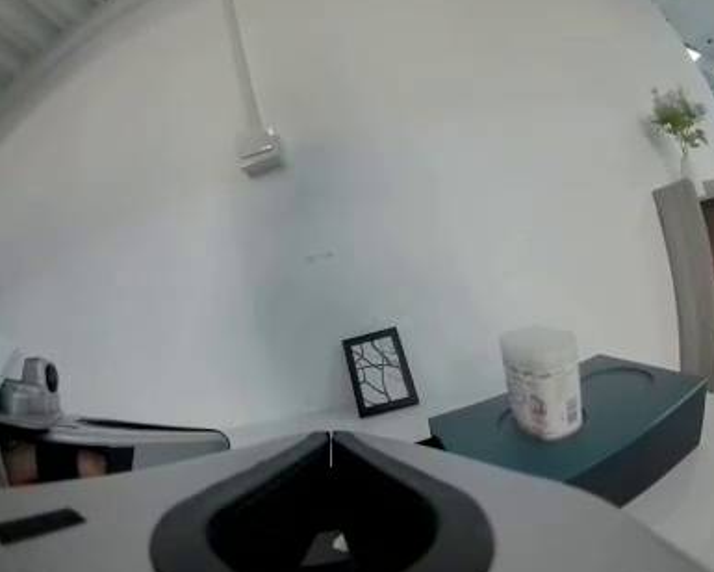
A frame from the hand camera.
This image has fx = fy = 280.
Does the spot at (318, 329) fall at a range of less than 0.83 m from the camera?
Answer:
Yes
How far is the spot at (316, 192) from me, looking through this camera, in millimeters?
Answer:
~568 mm
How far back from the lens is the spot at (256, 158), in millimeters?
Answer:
~526 mm
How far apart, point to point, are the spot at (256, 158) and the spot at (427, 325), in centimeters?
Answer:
~48.8 cm
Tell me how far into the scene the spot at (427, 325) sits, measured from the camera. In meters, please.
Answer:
~0.558 m
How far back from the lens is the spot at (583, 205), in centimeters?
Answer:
~57.1 cm
